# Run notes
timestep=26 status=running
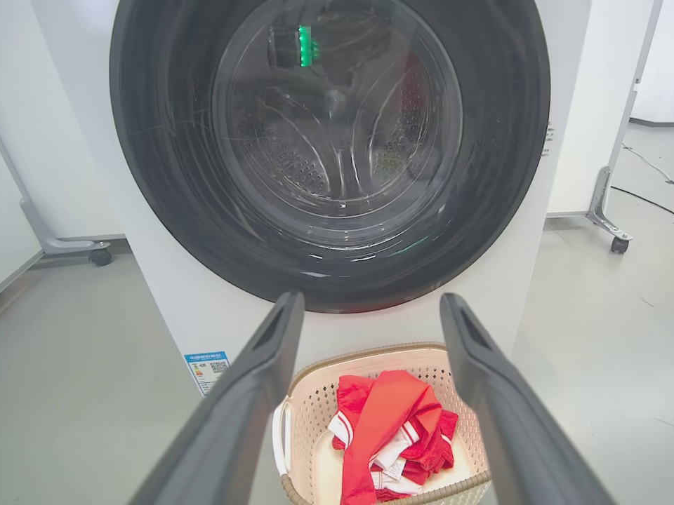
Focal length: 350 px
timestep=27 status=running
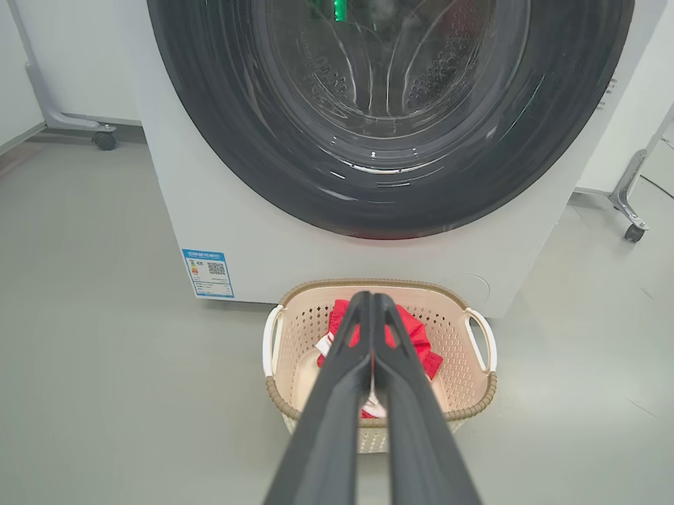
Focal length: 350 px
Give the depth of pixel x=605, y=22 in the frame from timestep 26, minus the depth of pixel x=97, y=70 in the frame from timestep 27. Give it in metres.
-0.173 m.

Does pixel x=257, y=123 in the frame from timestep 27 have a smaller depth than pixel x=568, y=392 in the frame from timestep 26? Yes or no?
Yes.

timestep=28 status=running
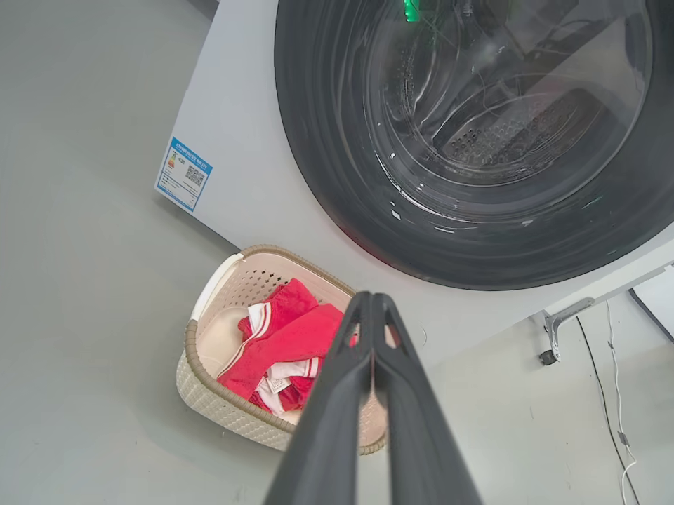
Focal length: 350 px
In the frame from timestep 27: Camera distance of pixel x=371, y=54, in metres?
Roughly 0.402 m.

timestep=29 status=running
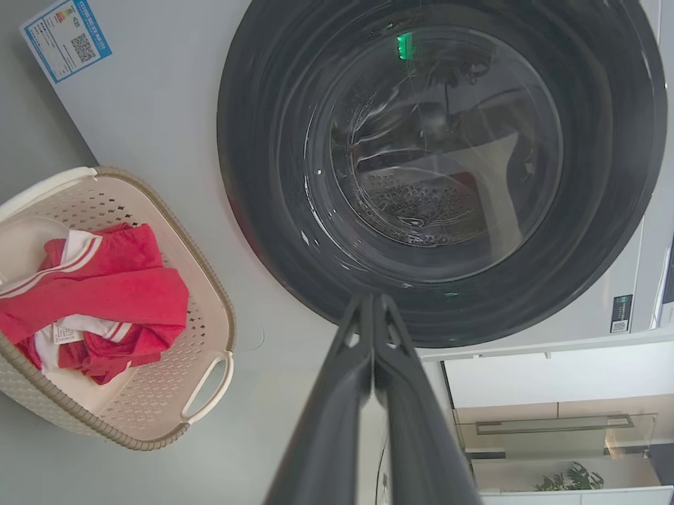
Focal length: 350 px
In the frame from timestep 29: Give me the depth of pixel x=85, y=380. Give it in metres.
Roughly 0.423 m.

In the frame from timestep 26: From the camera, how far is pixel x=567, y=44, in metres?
Roughly 0.350 m.

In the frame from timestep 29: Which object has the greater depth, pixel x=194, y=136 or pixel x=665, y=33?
Pixel x=194, y=136.

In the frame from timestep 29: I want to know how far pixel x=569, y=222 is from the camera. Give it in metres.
Roughly 0.336 m.

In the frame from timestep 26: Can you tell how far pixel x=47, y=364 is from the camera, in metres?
Roughly 0.769 m.

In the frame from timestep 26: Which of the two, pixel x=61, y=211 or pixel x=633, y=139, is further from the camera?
Pixel x=633, y=139.

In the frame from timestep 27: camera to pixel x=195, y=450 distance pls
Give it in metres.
Roughly 0.463 m.

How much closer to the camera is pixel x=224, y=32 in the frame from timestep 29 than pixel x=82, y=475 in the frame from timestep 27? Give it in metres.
0.084 m.

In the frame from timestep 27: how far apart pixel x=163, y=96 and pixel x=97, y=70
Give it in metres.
Roughly 0.768 m.

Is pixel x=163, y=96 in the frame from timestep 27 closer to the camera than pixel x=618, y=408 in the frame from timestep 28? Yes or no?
Yes.

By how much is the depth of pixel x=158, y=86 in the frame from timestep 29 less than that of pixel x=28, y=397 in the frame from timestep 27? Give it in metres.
0.108 m.

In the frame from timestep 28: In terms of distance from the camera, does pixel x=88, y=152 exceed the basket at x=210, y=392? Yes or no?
Yes.

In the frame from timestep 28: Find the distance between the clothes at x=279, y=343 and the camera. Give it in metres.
Roughly 0.409 m.

